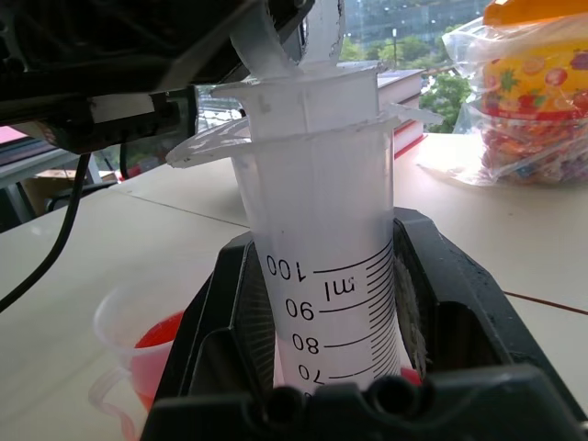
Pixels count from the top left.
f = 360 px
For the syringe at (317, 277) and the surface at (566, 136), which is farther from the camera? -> surface at (566, 136)
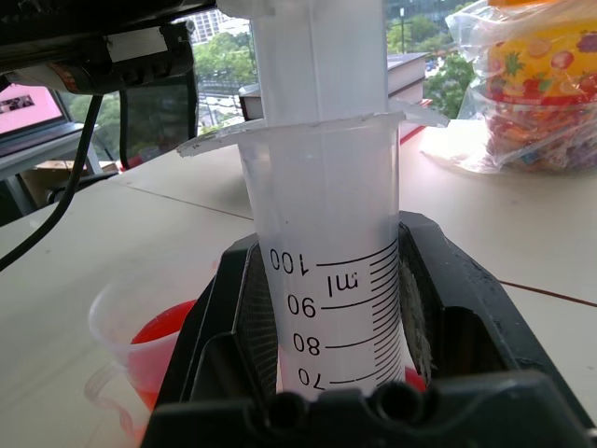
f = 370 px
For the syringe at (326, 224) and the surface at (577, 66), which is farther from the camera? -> surface at (577, 66)
